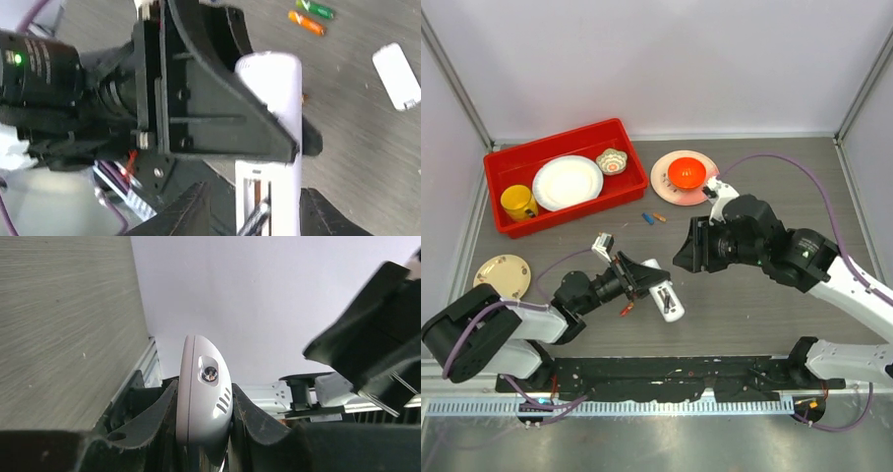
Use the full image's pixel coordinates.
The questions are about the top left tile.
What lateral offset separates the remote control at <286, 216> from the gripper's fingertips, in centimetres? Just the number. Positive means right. 2
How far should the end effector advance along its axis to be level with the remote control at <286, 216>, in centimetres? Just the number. 4
